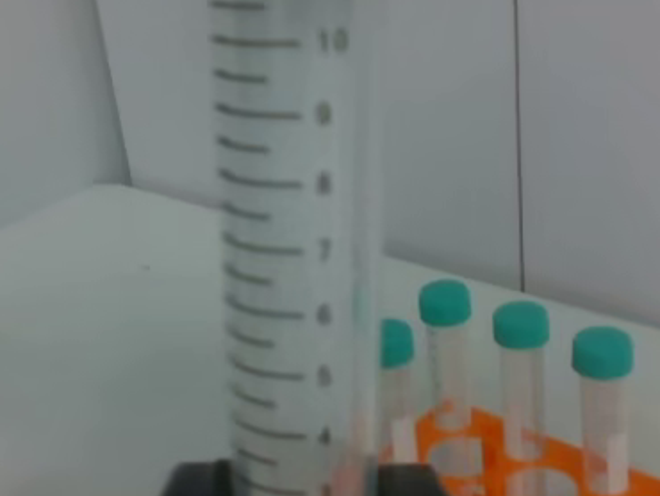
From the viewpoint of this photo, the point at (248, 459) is 109 mm away.
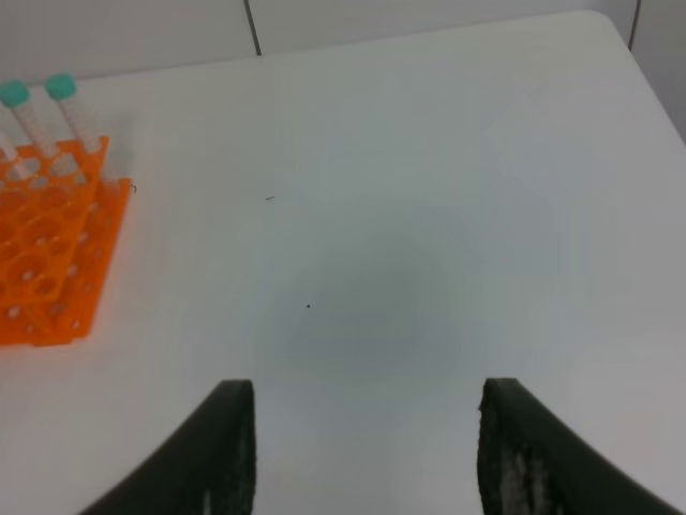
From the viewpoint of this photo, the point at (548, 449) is 90 mm away.
